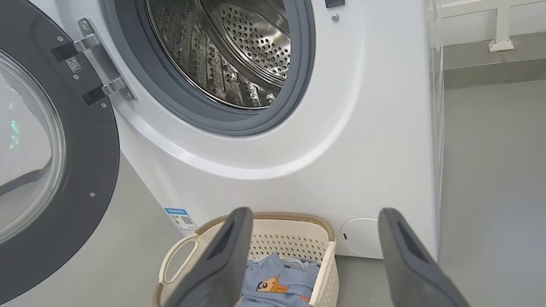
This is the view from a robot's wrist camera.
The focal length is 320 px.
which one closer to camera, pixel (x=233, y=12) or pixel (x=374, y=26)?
pixel (x=374, y=26)
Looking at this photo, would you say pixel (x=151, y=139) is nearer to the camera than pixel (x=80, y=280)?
yes
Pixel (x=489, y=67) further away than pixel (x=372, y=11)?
yes
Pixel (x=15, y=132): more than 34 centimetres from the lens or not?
yes
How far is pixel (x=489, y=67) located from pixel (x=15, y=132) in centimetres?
114.6
